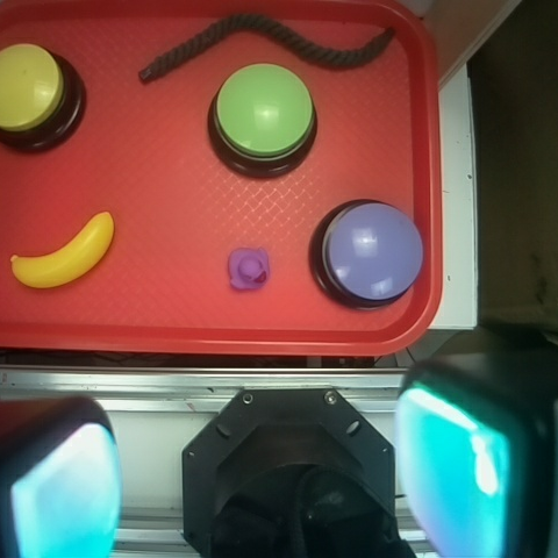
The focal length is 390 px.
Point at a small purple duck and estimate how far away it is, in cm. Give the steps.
Pixel: (248, 269)
Endpoints: (248, 248), (248, 290)
Size in the image = 290 − 248 = 42 px
Physical size ≈ 3.2 cm
Distance = focal length × physical size ÷ size in the image = 390 × 3.2 ÷ 42 = 29.7 cm
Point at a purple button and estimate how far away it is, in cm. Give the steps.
Pixel: (372, 251)
Endpoints: (364, 204), (381, 304)
Size in the image = √((381 − 364)² + (304 − 204)²) = 101 px
Physical size ≈ 7.5 cm
Distance = focal length × physical size ÷ size in the image = 390 × 7.5 ÷ 101 = 29.0 cm
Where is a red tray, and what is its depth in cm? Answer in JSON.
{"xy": [184, 313], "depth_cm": 30.3}
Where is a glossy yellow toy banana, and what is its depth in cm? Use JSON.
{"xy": [64, 251], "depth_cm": 28.4}
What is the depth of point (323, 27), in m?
0.325
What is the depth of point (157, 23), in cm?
31.8
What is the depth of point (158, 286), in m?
0.304
